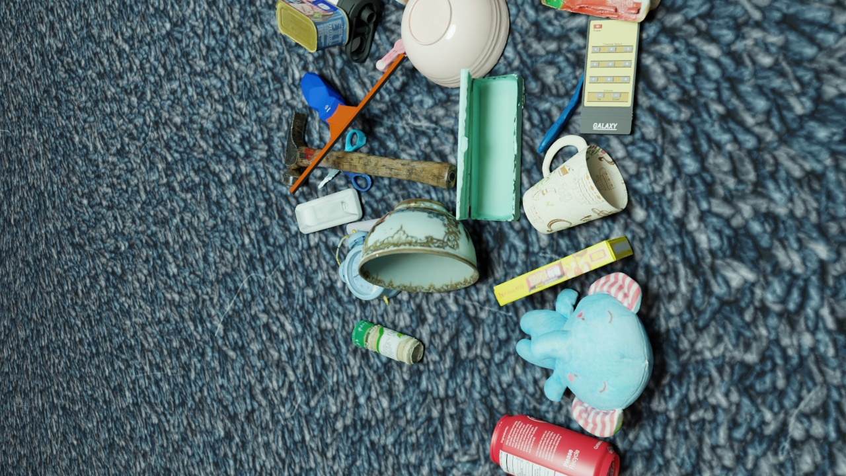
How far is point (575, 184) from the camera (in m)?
0.675
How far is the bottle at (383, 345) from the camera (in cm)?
89.7
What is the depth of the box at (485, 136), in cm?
76.2
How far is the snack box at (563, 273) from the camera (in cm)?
71.7
